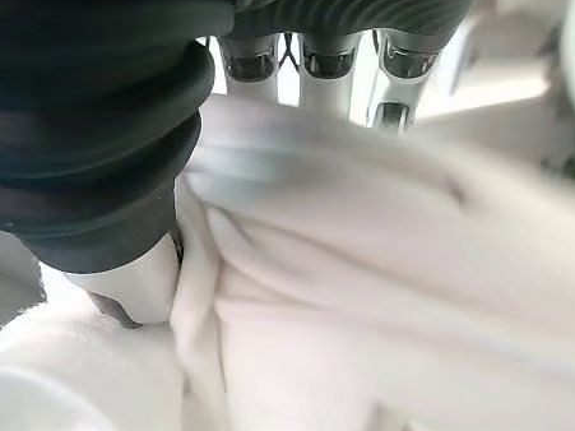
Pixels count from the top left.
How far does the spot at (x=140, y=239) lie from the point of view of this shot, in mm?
around 72 millimetres
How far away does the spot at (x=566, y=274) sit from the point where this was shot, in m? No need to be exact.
around 0.13 metres
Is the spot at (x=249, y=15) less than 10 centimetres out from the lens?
yes
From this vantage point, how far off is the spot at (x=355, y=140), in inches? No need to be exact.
around 5 inches
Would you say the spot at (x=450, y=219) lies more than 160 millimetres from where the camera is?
no
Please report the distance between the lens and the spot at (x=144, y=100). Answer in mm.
around 55 millimetres
